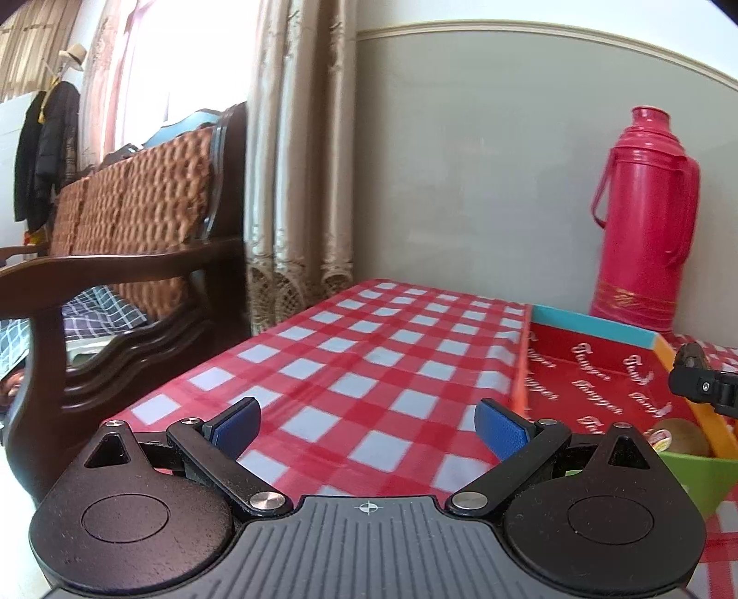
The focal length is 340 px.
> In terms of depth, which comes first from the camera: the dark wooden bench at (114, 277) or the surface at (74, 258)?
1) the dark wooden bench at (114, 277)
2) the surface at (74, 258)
2
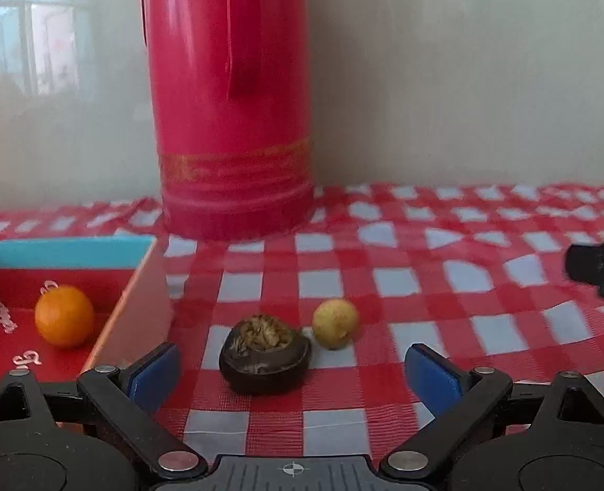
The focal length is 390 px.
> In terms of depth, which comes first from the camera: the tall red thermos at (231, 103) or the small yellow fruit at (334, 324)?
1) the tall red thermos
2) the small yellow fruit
2
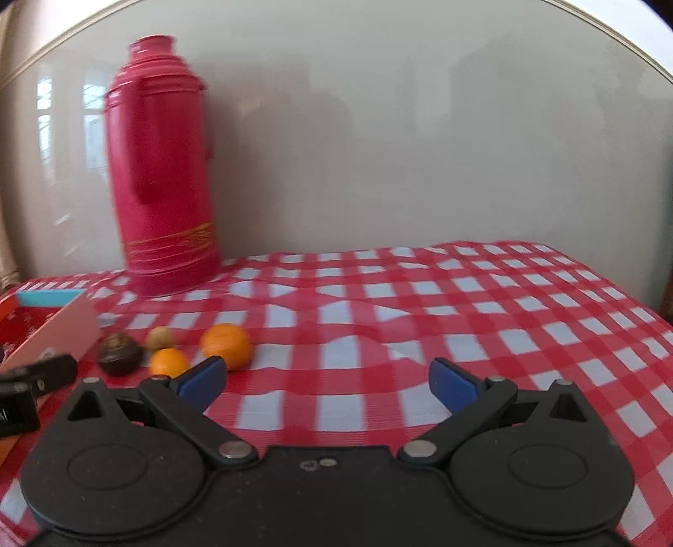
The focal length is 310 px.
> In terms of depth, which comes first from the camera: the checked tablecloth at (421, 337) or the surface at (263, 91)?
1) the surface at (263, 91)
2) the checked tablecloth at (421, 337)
2
